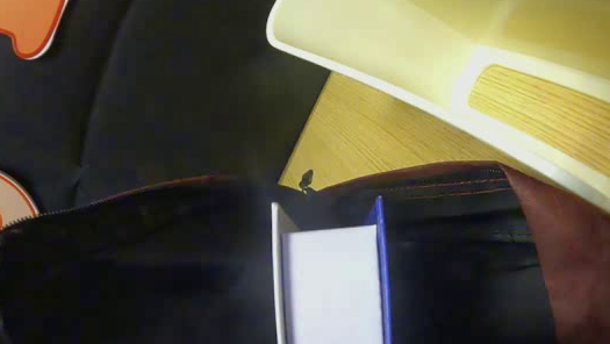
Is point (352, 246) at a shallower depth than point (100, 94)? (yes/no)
Yes
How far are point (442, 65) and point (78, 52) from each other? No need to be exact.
385 millimetres
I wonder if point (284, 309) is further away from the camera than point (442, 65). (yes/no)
No
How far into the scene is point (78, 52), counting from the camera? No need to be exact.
352 millimetres
